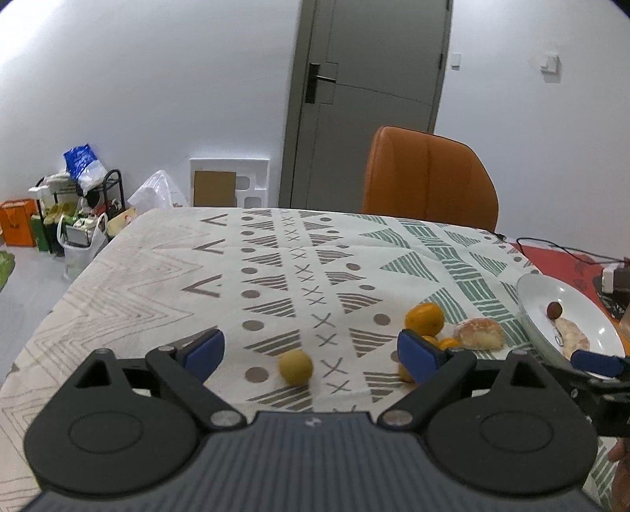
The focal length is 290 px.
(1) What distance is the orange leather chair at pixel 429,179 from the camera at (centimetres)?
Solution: Approx. 77.1 cm.
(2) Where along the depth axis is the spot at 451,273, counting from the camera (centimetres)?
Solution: Approx. 37.3 cm.
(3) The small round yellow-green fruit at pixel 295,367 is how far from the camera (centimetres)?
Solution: Approx. 20.4 cm.
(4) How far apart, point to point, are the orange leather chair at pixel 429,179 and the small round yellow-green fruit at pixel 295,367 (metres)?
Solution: Approx. 0.737 m.
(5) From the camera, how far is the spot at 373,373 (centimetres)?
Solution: Approx. 22.7 cm.
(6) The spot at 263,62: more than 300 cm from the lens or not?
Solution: No.
